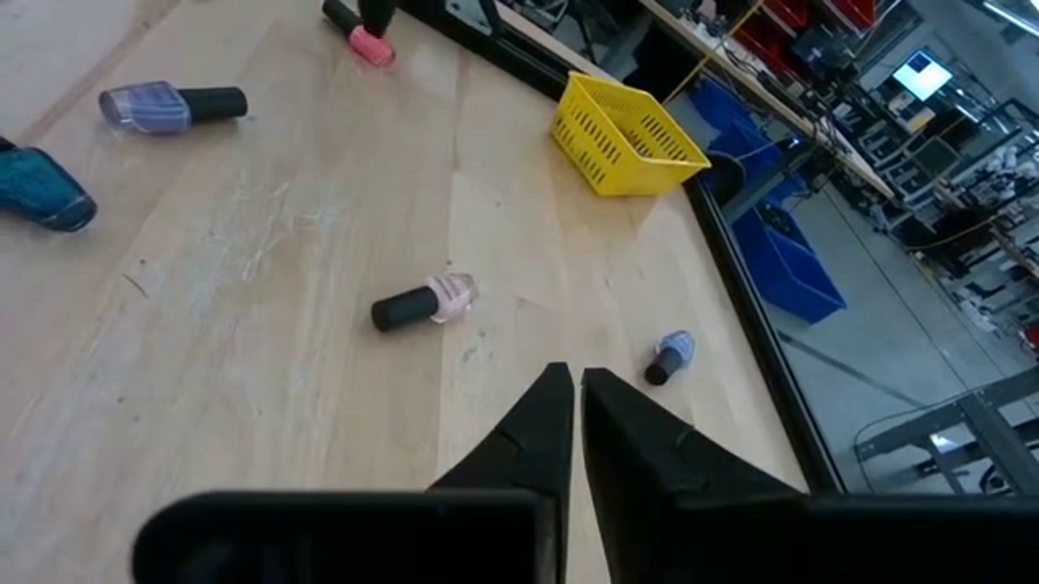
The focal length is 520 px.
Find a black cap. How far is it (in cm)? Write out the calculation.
Position in the image: (413, 305)
Opposite edges: (372, 319), (435, 298)
Apparent size = sqrt((435 - 372)^2 + (319 - 298)^2) = 66 px
True size: about 3.3 cm
Distance = focal length * true size / apparent size = 520 * 3.3 / 66 = 26.0 cm
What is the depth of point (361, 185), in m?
0.306
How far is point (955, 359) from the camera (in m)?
4.169
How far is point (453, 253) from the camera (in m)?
0.317
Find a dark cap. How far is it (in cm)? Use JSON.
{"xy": [666, 364], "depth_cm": 35.0}
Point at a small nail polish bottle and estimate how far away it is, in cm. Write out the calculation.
Position in the image: (150, 107)
Opposite edges: (173, 86), (173, 133)
Apparent size = 133 - 86 = 47 px
True size: about 2.2 cm
Distance = focal length * true size / apparent size = 520 * 2.2 / 47 = 24.3 cm
